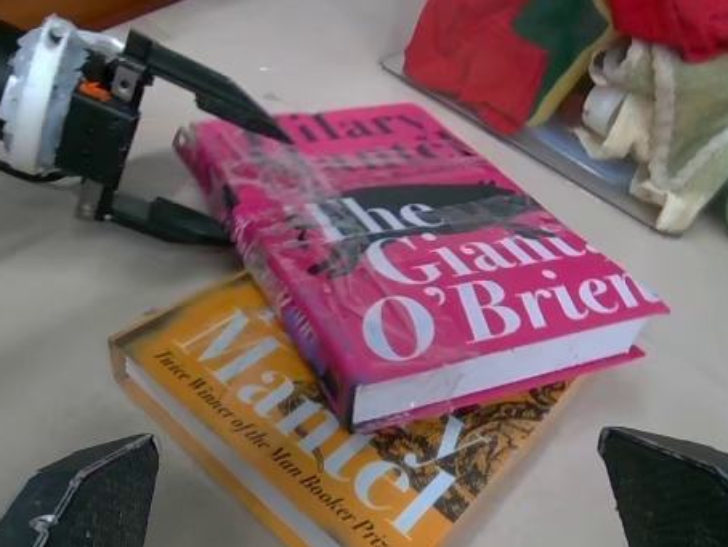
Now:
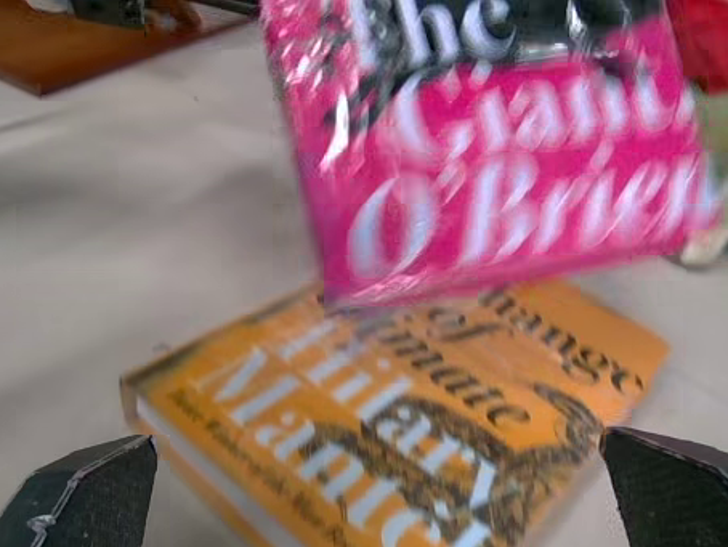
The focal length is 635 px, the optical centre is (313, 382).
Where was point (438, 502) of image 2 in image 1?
[408, 454]
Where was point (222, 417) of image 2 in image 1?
[206, 376]
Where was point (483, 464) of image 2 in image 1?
[451, 419]
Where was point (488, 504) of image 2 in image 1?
[454, 455]
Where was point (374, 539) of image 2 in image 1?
[348, 487]
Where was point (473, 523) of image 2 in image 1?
[440, 473]
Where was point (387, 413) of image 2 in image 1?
hidden
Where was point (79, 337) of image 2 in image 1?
[70, 301]
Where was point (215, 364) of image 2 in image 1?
[200, 326]
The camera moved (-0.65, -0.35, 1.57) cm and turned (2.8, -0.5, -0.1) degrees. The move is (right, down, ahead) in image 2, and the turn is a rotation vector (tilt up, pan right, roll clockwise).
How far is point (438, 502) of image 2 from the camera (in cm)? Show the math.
Same point in image 1: (408, 454)
Lens distortion: small
Without the rotation = (408, 454) rotated by (-2.8, 0.5, 0.1) degrees = (414, 486)
Disparity in x = 414 − 438 = -24 px
Pixels from centre = 414 − 313 = 101 px
Depth = (focal length × move right − pixels from centre × move ahead) / disparity = (635 × (-0.65) − 101 × 1.57) / (-24) = (-412.75 − 158.57) / (-24) = -571.32 / (-24) = 23.8 cm
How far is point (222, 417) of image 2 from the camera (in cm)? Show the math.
Same point in image 1: (206, 376)
Lens distortion: small
Without the rotation = (206, 376) rotated by (-2.8, 0.5, 0.1) degrees = (212, 407)
Disparity in x = 212 − 222 = -10 px
Pixels from centre = 212 − 313 = -101 px
Depth = (focal length × move right − pixels from centre × move ahead) / disparity = (635 × (-0.65) − (-101) × 1.57) / (-10) = (-412.75 − (-158.57)) / (-10) = -254.18 / (-10) = 25.4 cm
